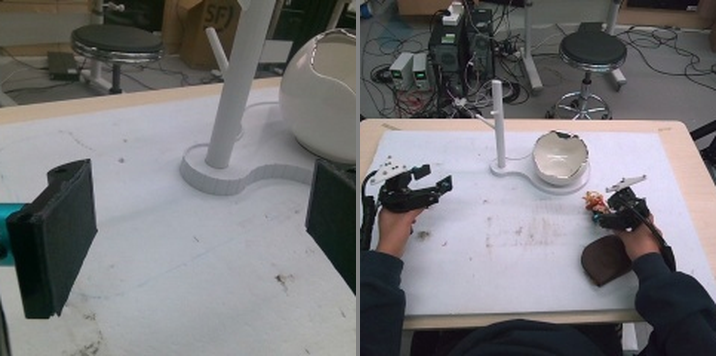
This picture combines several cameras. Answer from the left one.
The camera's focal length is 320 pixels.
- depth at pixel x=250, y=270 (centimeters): 20.3
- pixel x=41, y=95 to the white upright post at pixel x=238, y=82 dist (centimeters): 177.1
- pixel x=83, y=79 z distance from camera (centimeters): 201.0
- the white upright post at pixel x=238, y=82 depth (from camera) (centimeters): 23.1
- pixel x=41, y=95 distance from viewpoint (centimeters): 176.3
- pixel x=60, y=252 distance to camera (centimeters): 7.8
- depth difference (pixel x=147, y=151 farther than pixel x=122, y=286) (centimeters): 11.9
